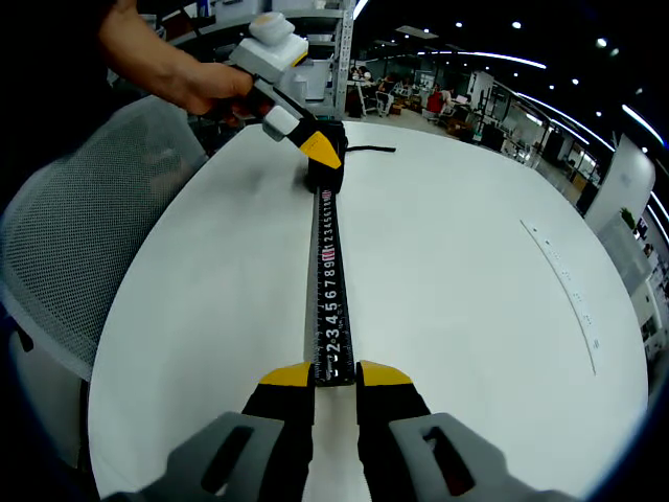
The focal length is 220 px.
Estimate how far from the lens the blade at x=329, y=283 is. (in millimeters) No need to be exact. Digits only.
161
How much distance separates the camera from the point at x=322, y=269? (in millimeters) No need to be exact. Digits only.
173
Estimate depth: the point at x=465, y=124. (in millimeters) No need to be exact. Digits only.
3180
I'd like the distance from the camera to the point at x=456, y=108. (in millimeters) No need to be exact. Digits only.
3294
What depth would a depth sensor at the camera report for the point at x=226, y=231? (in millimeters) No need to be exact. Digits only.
218
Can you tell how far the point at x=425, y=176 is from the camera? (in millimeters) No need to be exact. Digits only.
343
